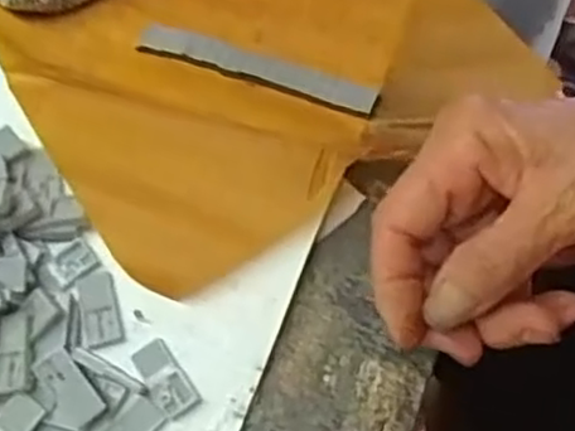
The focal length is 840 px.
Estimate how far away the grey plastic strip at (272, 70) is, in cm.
35.6
